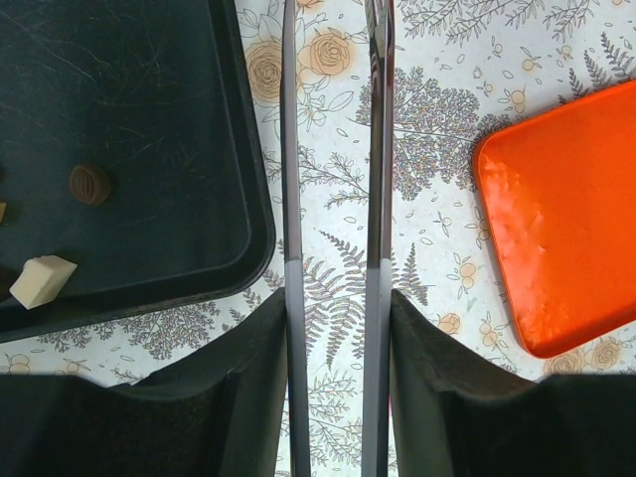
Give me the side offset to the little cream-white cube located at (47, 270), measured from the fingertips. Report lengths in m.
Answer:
Should be 0.167 metres to the left.
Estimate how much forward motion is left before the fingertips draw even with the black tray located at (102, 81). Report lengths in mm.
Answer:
155 millimetres along the approach axis.
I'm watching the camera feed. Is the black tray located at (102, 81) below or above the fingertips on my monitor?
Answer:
The black tray located at (102, 81) appears above the fingertips in the picture.
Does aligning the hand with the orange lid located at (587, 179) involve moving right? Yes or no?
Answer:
Yes.
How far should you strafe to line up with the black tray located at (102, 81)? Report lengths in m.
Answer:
Should be 0.144 metres to the left.
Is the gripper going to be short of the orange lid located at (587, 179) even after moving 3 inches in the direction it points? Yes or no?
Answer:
Yes.
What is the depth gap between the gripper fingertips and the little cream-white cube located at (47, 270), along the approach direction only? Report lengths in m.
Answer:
Approx. 0.060 metres.
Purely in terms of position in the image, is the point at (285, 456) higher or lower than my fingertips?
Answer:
The point at (285, 456) is lower in the image.
